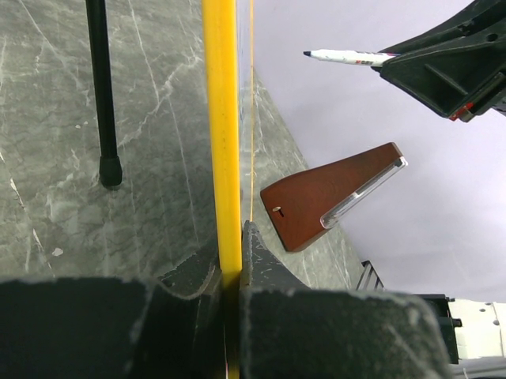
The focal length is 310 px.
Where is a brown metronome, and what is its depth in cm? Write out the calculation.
Location: (304, 203)
Endpoints: (272, 224), (403, 158)
Size in the image = sqrt((403 - 272)^2 + (224 - 158)^2) = 147 px
Physical size ≈ 20.1 cm
Distance = focal length * physical size / size in the image = 310 * 20.1 / 147 = 42.4 cm
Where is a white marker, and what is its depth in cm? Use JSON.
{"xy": [350, 57], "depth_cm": 23.4}
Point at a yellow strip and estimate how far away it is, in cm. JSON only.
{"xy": [218, 12], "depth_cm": 5.7}
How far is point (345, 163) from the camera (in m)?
0.423
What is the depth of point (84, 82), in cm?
31.1
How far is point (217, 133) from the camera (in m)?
0.067
